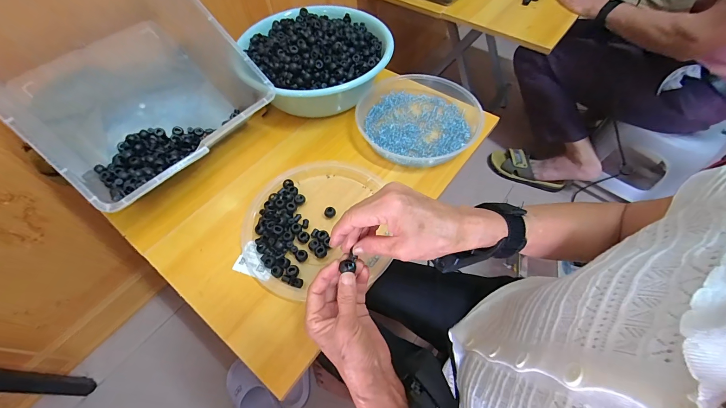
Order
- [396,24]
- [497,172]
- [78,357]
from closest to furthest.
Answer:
[78,357], [497,172], [396,24]

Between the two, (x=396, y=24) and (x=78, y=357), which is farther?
(x=396, y=24)

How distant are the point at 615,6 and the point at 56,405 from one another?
1691 mm

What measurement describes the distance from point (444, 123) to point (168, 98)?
1.684 feet

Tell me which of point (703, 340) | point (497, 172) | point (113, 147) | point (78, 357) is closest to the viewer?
point (703, 340)

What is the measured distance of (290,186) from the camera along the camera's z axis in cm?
51.6

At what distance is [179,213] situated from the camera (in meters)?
0.53

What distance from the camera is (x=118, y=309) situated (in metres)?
0.82

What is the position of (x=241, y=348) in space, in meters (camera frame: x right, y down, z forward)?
(-0.152, 0.181, 0.389)

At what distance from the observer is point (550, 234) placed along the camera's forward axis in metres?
0.31

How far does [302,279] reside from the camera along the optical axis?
1.420 feet

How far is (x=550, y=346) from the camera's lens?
0.769ft

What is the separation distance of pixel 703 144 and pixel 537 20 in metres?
0.55

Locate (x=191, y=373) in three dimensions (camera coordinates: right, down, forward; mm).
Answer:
(-477, 473, 865)

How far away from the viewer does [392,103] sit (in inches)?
24.69

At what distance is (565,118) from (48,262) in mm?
1408

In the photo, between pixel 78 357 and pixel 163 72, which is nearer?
pixel 163 72

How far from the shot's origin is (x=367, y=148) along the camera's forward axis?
0.57 m

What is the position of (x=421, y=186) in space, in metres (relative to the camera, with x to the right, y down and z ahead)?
(0.101, -0.030, 0.540)

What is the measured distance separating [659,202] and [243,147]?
607 millimetres

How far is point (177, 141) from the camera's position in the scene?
548mm

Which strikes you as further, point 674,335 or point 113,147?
point 113,147

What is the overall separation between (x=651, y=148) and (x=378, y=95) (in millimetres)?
832
